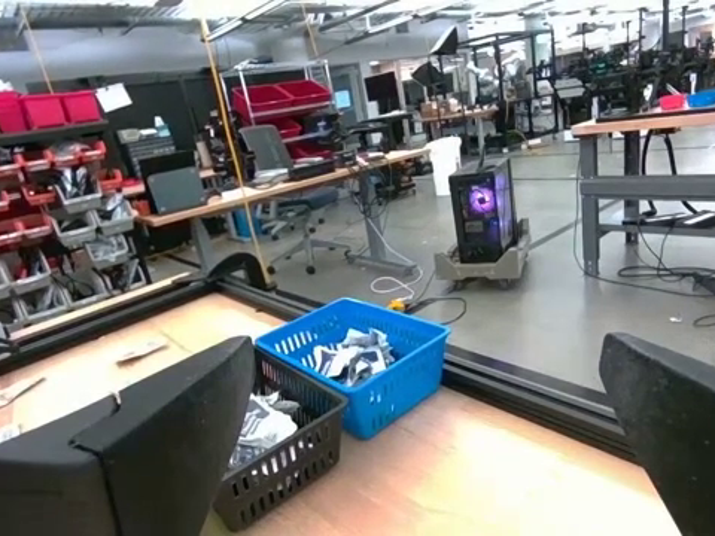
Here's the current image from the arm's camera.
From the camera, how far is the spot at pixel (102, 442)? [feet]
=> approx. 0.2 feet
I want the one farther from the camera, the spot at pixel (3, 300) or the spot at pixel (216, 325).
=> the spot at pixel (3, 300)
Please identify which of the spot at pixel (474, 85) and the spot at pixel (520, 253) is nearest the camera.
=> the spot at pixel (520, 253)
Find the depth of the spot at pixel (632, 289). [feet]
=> approx. 6.9 feet
